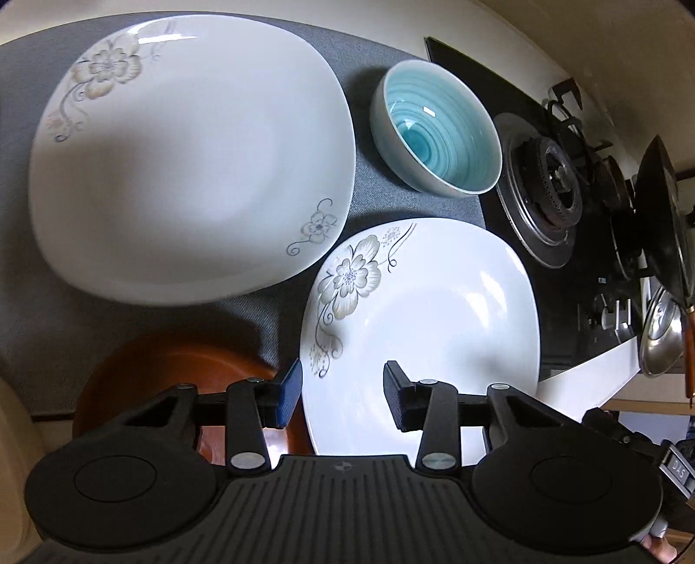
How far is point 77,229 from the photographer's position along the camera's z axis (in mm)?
128

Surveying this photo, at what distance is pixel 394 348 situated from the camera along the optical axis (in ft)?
0.728

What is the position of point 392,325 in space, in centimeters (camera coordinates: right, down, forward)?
(3.2, 2.4, 22.3)

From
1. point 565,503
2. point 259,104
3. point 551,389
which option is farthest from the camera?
point 551,389

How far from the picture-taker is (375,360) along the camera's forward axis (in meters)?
0.214

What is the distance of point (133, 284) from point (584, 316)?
0.521 m

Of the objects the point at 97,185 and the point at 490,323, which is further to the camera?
the point at 490,323

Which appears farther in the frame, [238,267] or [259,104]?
[259,104]

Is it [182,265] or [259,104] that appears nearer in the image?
[182,265]

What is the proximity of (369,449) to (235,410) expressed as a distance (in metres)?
0.152

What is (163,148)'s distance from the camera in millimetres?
162

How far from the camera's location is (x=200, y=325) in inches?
6.75

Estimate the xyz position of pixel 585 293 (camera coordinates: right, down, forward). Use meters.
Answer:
(0.360, 0.004, 0.390)

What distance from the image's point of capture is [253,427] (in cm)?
7.4

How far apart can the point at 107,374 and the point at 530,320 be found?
1.024ft

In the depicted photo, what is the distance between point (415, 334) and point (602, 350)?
1.436 feet

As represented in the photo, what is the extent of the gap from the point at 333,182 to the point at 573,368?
0.411 m

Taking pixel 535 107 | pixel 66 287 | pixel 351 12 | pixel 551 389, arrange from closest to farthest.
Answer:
1. pixel 66 287
2. pixel 351 12
3. pixel 551 389
4. pixel 535 107

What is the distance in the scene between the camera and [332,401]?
189mm

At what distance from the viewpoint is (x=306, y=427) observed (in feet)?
0.567

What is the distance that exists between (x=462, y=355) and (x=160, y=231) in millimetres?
235

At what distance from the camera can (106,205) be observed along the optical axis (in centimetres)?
14.3

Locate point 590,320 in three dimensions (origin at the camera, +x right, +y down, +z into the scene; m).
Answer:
(0.378, 0.046, 0.394)
